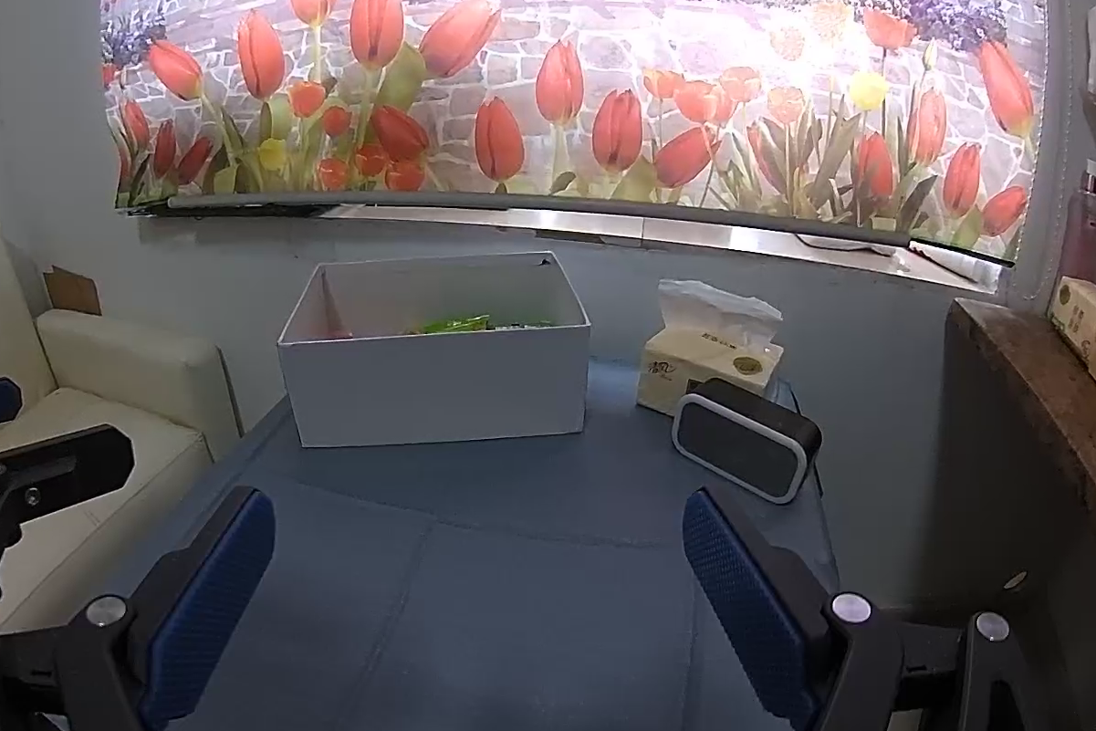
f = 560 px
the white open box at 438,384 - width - 28.3 centimetres
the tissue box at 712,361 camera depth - 51.6 centimetres
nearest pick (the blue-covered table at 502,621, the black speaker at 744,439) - The blue-covered table
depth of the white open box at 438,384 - 51.4 centimetres
